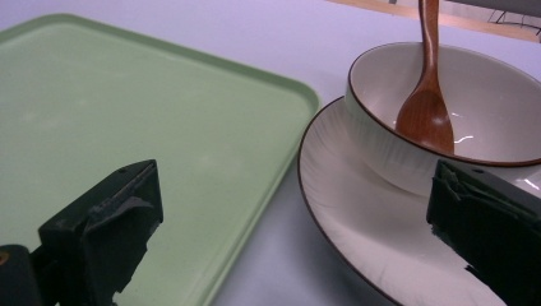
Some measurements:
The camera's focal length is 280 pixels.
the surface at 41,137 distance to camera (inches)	8.9
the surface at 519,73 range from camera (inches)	6.8
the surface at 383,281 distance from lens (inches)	5.6
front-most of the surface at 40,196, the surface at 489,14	surface at 40,196
